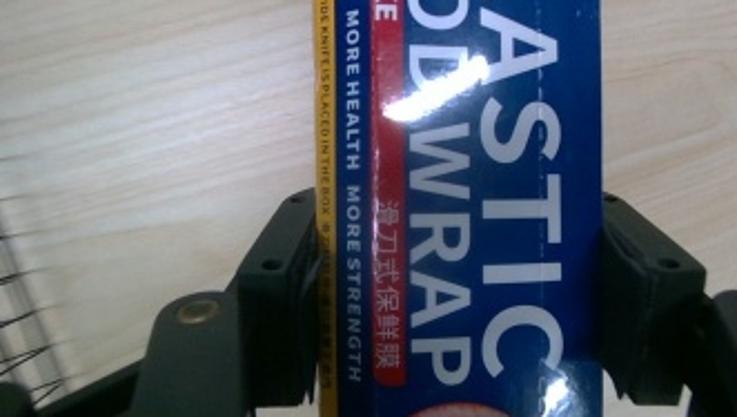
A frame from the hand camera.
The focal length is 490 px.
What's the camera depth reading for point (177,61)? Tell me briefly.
166 mm or so.
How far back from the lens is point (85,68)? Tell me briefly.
Close to 165 mm.
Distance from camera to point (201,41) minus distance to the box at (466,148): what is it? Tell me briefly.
Around 88 mm deeper.
